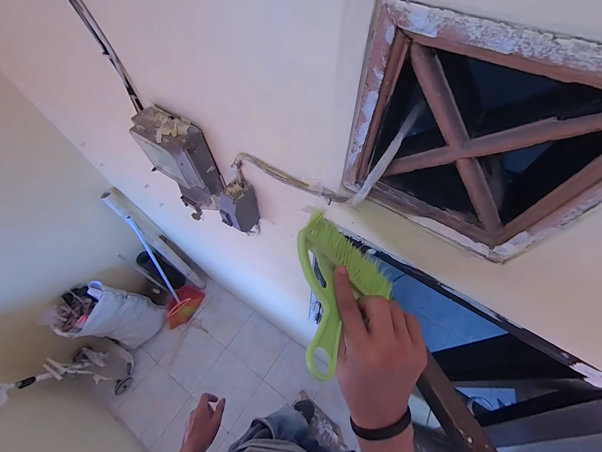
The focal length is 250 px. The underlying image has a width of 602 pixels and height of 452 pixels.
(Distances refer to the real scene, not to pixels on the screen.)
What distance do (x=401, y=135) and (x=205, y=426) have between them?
0.786 metres

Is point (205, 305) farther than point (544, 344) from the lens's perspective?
Yes

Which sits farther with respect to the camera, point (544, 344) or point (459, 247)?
point (544, 344)

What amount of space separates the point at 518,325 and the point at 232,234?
85.80 inches

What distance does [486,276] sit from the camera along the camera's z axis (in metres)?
0.370

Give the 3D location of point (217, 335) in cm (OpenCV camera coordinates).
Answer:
(-79.8, 104.4, 240.1)

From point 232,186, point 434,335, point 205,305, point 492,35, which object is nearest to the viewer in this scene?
point 492,35

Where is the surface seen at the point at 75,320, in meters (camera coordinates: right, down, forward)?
(-1.677, 0.703, 1.877)

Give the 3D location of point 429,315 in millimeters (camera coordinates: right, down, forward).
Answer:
(1166, 808, 2289)

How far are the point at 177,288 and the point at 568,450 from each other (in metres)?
2.745

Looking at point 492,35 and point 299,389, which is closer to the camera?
point 492,35

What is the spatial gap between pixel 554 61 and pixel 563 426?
1.894 ft

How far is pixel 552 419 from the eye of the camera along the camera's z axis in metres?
0.421

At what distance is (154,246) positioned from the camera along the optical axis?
2.150m

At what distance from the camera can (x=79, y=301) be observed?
2.017 m

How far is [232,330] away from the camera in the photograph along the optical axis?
7.934ft

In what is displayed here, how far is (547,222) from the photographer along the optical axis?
222mm

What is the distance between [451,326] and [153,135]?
249.6 cm

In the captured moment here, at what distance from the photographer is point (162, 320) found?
8.100 ft

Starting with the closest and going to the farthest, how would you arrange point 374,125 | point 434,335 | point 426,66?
point 426,66 → point 374,125 → point 434,335

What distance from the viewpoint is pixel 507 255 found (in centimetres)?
27.3

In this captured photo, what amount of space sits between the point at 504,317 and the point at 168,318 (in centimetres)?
270.4

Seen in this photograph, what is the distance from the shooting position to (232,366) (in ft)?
7.590
